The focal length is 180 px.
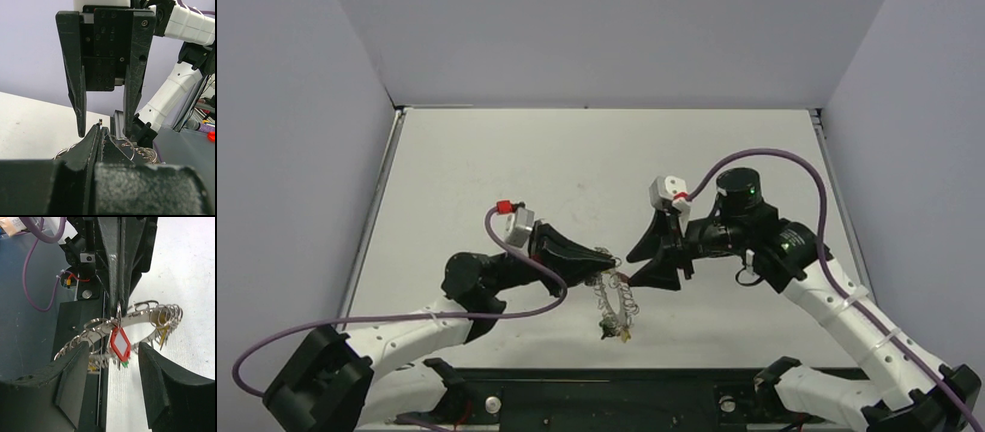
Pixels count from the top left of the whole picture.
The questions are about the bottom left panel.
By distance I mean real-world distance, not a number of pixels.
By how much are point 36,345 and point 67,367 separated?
45.5 centimetres

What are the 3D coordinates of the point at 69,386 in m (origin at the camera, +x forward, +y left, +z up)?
(0.090, 0.019, -0.031)

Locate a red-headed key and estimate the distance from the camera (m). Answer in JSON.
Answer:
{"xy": [120, 343], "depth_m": 0.163}

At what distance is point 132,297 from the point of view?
0.491 m

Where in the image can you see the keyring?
(138,318)

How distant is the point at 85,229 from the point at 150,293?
0.329 m

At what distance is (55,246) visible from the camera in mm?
669

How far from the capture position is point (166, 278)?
1.594ft

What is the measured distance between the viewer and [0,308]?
60.8 centimetres

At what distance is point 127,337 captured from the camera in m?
0.444

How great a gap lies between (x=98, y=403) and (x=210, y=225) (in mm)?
602

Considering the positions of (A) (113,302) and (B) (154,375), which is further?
(A) (113,302)

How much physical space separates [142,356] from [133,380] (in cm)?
29.1

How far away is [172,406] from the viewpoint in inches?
2.48

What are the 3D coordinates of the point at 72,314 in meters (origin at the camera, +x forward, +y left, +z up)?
(0.515, 0.101, 0.030)

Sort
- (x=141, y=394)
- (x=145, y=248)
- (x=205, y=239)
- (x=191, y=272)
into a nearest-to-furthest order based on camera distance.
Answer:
(x=145, y=248), (x=141, y=394), (x=191, y=272), (x=205, y=239)

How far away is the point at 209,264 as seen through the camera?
1.530 ft

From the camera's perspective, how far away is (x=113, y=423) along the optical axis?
1.219 ft
